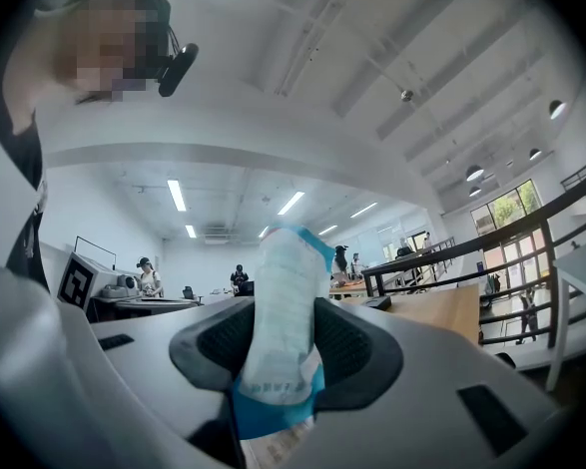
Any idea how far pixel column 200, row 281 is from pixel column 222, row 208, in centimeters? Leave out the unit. 337.9
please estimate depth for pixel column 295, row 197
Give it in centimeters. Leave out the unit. 356.3
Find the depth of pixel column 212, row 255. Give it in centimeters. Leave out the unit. 606.9
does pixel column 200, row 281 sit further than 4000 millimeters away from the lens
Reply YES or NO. YES
